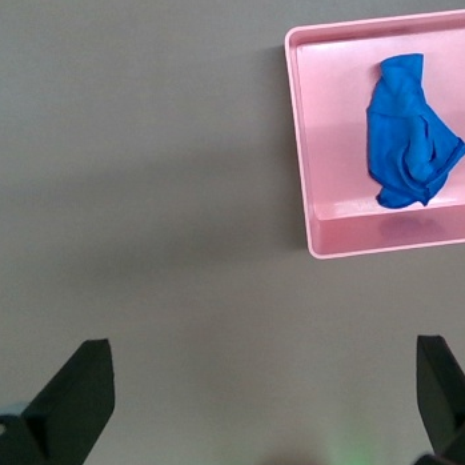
**Question:** wrist cam: the bin seen at <303, 157> above or below the jaws' center line, how far
Tell me briefly.
**Answer:** Just 15 millimeters up.

**Question:** Side of the bin seen at <303, 157> with respect to the end effector: left or right? Tell me briefly.
**Answer:** The bin seen at <303, 157>? right.

**Question:** Tell me how much farther the gripper must advance to line up with the bin seen at <303, 157>. Tell me briefly.
**Answer:** Estimated 404 millimeters.

